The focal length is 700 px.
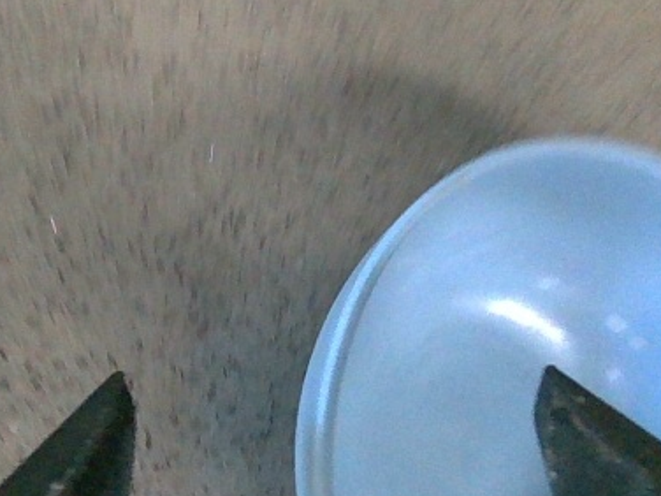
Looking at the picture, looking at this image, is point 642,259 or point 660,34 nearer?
point 642,259

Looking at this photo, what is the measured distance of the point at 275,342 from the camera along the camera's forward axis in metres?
0.197

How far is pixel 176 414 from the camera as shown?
180mm

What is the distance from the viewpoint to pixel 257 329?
0.196 metres

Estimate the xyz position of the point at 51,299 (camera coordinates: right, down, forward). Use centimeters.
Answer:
(-7.2, 1.4, 17.6)

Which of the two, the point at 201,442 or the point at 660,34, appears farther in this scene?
the point at 660,34

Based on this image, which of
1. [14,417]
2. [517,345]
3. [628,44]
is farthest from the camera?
[628,44]

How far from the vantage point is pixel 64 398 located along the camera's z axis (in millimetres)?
170

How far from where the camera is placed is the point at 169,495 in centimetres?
17.3

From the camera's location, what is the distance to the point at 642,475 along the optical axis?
3.19 inches

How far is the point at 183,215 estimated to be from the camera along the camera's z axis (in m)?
0.199

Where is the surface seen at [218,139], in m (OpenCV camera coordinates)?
(-0.034, -0.033, 0.211)

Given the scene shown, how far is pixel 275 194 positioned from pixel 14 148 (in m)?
0.076

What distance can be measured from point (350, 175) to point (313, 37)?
51 mm

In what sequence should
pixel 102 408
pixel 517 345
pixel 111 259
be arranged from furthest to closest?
pixel 517 345 > pixel 111 259 > pixel 102 408

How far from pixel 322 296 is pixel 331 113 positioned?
63 mm

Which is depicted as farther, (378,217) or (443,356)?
(378,217)

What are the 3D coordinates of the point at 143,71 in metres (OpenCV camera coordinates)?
(-0.057, -0.054, 0.209)

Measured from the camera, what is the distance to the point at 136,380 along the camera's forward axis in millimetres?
178

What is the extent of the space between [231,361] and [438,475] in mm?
63

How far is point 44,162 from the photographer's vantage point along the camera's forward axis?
0.614ft

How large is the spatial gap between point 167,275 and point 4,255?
4.3cm

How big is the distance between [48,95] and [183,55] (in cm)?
4.5
